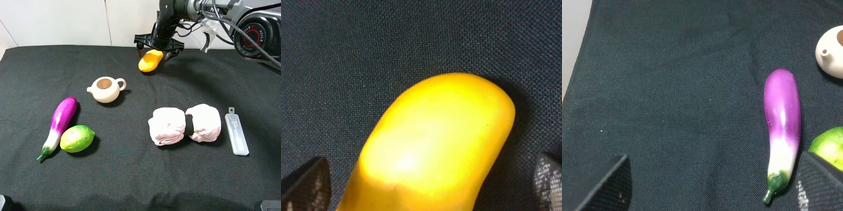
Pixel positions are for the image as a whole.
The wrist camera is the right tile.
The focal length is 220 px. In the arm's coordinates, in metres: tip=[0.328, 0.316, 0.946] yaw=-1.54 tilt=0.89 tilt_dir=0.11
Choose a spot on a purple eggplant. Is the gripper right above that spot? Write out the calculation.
Purple eggplant: at (782, 127)
Where the gripper would land: (716, 201)
Gap right in the picture: about 0.093 m
Gap up in the picture: about 0.088 m
Picture right, in the arm's axes = (cos(yaw), sin(yaw)) = (cos(-1.54), sin(-1.54)) = (0.031, -1.000)
Picture up, in the arm's axes = (-sin(yaw), cos(yaw)) = (1.000, 0.031)
Move = gap right * picture right + gap up * picture up = 0.093 * (0.031, -1.000) + 0.088 * (1.000, 0.031) = (0.091, -0.090) m
Target = tip + move = (0.328, 0.316) + (0.091, -0.090) = (0.419, 0.226) m
Distance to move = sqrt(0.091^2 + (-0.090)^2) = 0.128 m
Lined up (within 0.02 m)? 0.128 >= 0.02, so no
